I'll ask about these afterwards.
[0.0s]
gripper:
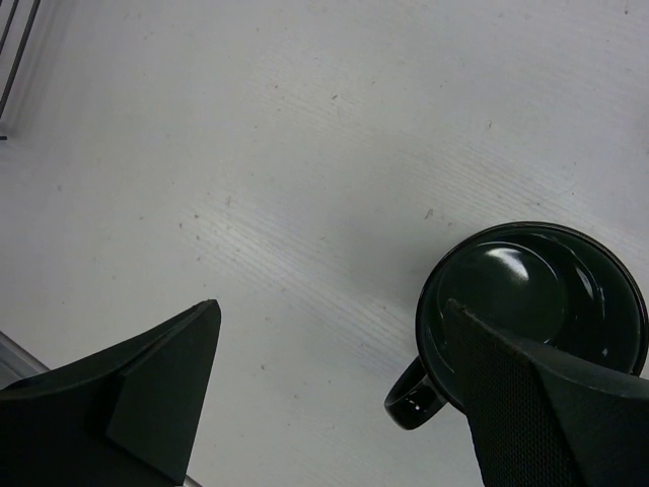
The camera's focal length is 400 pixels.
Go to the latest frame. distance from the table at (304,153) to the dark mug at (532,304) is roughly 0.174 meters
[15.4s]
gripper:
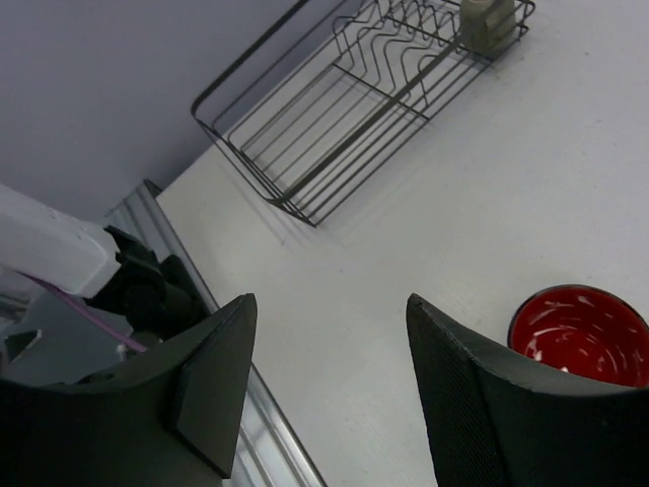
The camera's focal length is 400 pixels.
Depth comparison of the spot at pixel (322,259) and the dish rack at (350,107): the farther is the dish rack at (350,107).
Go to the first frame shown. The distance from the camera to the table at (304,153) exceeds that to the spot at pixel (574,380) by 0.204 meters.
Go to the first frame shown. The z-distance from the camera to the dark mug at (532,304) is 0.234 meters.
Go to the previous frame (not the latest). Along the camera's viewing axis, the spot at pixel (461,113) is 0.248 meters out.
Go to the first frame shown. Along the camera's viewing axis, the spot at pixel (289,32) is 0.274 meters out.
